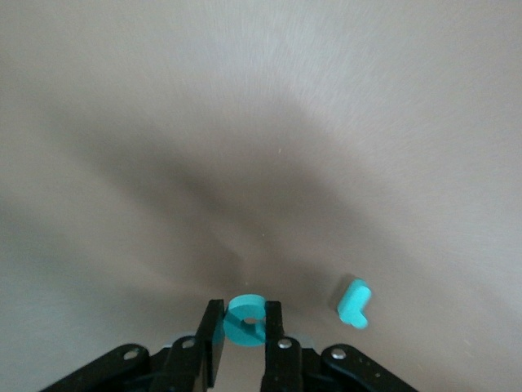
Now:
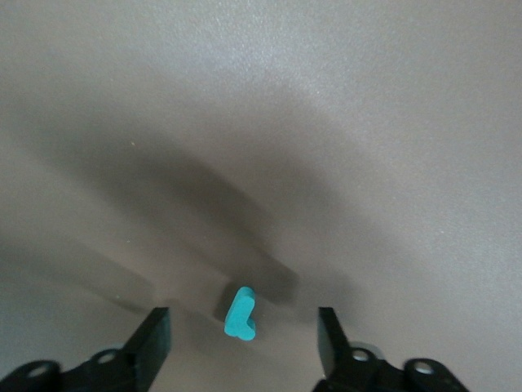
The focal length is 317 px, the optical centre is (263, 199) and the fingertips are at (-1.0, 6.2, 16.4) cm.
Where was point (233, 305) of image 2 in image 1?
[348, 296]
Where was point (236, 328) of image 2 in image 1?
[351, 316]
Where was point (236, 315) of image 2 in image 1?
[351, 304]
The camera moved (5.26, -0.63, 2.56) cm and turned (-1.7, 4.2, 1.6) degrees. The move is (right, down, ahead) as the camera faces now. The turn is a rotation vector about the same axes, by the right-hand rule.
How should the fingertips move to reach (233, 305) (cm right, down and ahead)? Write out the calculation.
In image 1: (348, 296)
Lens distortion: small
With the camera's turn undone = (348, 296) rotated by (1.7, -4.2, -1.6) degrees = (325, 282)
Shift in x = 325 - 233 = 92 px
Pixels from centre = 325 - 263 = 62 px
Depth = (focal length × move right - pixels from centre × move ahead) / shift = (317 × 5.26 - 62 × 2.56) / 92 = (1667.42 - 158.72) / 92 = 1508.7 / 92 = 16.4 cm
Right of the camera = (x - centre x) × depth / focal length = (233 - 263) × 16.4 / 317 = -1.6 cm
Down from the camera = (y - centre y) × depth / focal length = (305 - 199) × 16.4 / 317 = 5.5 cm
Offset = (right, down, depth) - fingertips = (-1.6, 5.5, 16.4) - (-1.0, 6.2, 16.4) = (-0.6, -0.7, 0.0) cm
Between the fingers? yes
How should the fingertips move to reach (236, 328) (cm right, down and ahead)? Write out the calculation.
In image 1: (351, 316)
Lens distortion: small
With the camera's turn undone = (351, 316) rotated by (1.7, -4.2, -1.6) degrees = (329, 301)
Shift in x = 329 - 236 = 93 px
Pixels from centre = 329 - 263 = 66 px
Depth = (focal length × move right - pixels from centre × move ahead) / shift = (317 × 5.26 - 66 × 2.56) / 93 = (1667.42 - 168.96) / 93 = 1498.46 / 93 = 16.1 cm
Right of the camera = (x - centre x) × depth / focal length = (236 - 263) × 16.1 / 317 = -1.4 cm
Down from the camera = (y - centre y) × depth / focal length = (328 - 199) × 16.1 / 317 = 6.6 cm
Offset = (right, down, depth) - fingertips = (-1.4, 6.6, 16.1) - (-1.0, 6.2, 16.4) = (-0.4, 0.4, -0.3) cm
Between the fingers? yes
